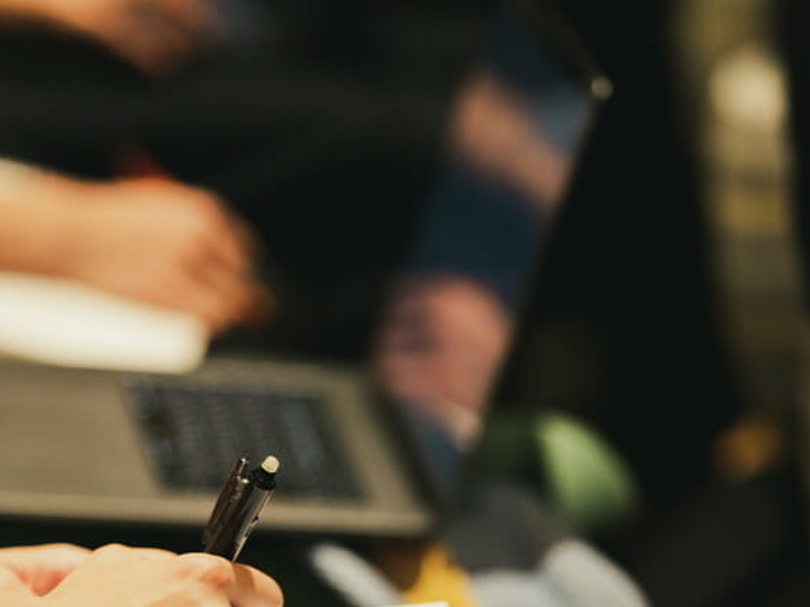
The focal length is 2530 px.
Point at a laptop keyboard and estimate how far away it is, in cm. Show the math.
Pixel: (241, 432)
Edges: (134, 413), (353, 467)
Span in pixels = √((353 - 134)² + (467 - 413)²) = 226 px
Actual span ≈ 12.0 cm
Depth = focal length · actual span / span in pixels = 2530 · 12.0 / 226 = 134.3 cm
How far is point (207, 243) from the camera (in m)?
1.62
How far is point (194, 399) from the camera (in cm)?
137.6
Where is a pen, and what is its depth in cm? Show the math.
Pixel: (238, 507)
Edges: (211, 553), (270, 455)
Span in pixels = √((270 - 211)² + (553 - 455)²) = 114 px
Actual span ≈ 4.5 cm
Depth = focal length · actual span / span in pixels = 2530 · 4.5 / 114 = 99.9 cm
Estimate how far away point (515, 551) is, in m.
1.36
